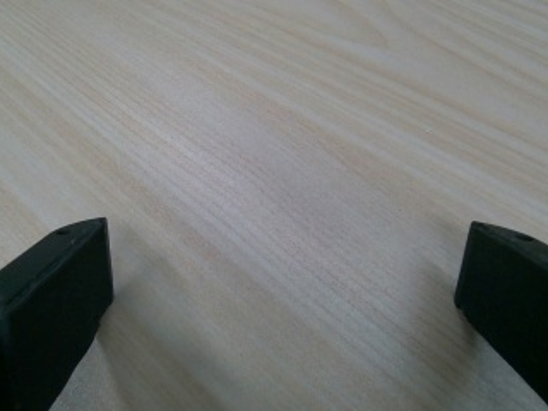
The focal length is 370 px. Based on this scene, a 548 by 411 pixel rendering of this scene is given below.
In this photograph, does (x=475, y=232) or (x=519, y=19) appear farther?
(x=519, y=19)

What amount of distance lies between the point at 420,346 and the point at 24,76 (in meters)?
0.16

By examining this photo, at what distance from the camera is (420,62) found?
14.4 cm

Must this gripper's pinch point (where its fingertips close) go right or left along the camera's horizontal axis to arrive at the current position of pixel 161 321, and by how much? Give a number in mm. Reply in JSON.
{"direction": "left", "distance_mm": 30}

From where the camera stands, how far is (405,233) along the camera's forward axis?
11.1 centimetres

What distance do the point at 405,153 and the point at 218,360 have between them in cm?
8.5

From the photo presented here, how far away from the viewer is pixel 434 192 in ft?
0.39

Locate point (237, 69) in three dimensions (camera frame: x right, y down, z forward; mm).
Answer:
(-14, -50, 137)

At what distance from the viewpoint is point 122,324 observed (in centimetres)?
9.5

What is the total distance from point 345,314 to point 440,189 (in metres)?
0.05

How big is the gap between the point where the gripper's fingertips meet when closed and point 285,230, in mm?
4

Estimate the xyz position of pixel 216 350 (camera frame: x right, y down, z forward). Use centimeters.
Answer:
(-1.5, 3.7, 9.4)

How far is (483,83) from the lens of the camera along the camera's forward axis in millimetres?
141

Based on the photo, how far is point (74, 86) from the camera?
5.10 inches

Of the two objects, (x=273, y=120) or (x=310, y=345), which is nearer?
(x=310, y=345)

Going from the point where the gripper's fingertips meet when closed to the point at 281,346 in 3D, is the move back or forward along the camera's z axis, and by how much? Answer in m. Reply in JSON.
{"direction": "back", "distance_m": 0.018}

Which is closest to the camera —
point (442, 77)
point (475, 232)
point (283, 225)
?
point (475, 232)

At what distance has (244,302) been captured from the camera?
9.9 centimetres

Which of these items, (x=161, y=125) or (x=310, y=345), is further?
(x=161, y=125)

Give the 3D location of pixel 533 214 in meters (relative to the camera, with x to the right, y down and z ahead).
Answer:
(0.077, 0.003, 0.117)

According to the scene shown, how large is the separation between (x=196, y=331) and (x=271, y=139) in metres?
0.06

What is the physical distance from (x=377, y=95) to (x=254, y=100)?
0.144 ft

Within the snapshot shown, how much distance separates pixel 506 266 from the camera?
74 mm

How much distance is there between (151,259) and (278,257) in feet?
0.12

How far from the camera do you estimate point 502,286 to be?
0.07m

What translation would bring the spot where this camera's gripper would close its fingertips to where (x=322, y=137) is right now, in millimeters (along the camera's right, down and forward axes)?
(16, -29, 12)

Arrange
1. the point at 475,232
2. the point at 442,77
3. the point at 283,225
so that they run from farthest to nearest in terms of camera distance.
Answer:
the point at 442,77
the point at 283,225
the point at 475,232
